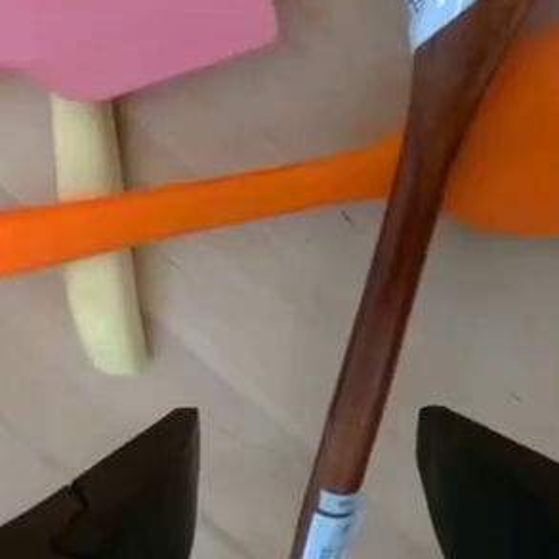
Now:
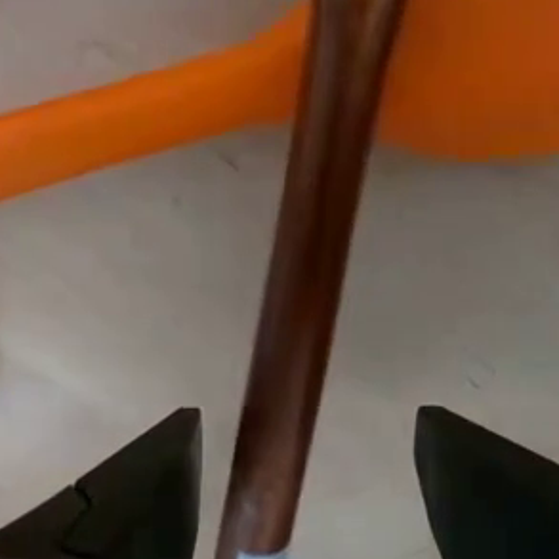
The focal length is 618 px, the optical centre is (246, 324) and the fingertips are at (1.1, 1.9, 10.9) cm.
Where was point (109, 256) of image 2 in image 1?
[256, 274]
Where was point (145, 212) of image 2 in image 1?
[286, 247]
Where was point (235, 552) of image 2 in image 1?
[319, 488]
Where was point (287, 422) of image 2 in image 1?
[365, 397]
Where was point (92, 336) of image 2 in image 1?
[236, 329]
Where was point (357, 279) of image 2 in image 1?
[428, 308]
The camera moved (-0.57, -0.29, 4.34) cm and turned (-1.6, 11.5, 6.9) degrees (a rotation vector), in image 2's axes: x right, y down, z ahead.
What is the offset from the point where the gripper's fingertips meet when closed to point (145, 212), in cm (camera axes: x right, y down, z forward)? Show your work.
Match in image 1: (286, 247)
Lens distortion: small
Without the rotation = (286, 247) rotated by (1.6, -11.5, -6.9) degrees = (151, 232)
Shift in y = 232 - 212 = 20 px
Pixels from centre = 232 - 324 = -92 px
Depth = (focal length * move down - pixels from centre * move ahead) / shift = (618 * (-0.29) - (-92) * 4.34) / 20 = (-179.22 - (-399.28)) / 20 = 220.06 / 20 = 11.0 cm
Right of the camera = (x - centre x) * depth / focal length = (145 - 246) * 11.0 / 618 = -1.8 cm
Down from the camera = (y - centre y) * depth / focal length = (212 - 324) * 11.0 / 618 = -2.0 cm
Offset = (right, down, depth) - fingertips = (-1.8, -2.0, 11.0) - (1.1, 1.9, 10.9) = (-2.9, -3.9, 0.1) cm
If I closed now, would that point be between the fingertips? no
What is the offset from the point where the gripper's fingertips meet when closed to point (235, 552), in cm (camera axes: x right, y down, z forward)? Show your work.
Match in image 1: (319, 488)
Lens distortion: small
Without the rotation = (319, 488) rotated by (1.6, -11.5, -6.9) degrees = (213, 466)
Shift in y = 466 - 552 = -86 px
Pixels from centre = 466 - 324 = 142 px
Depth = (focal length * move down - pixels from centre * move ahead) / shift = (618 * (-0.29) - 142 * 4.34) / (-86) = (-179.22 - 616.28) / (-86) = -795.5 / (-86) = 9.2 cm
Right of the camera = (x - centre x) * depth / focal length = (235 - 246) * 9.2 / 618 = -0.2 cm
Down from the camera = (y - centre y) * depth / focal length = (552 - 324) * 9.2 / 618 = 3.4 cm
Offset = (right, down, depth) - fingertips = (-0.2, 3.4, 9.2) - (1.1, 1.9, 10.9) = (-1.3, 1.5, -1.7) cm
If I closed now, would that point be between the fingertips? yes
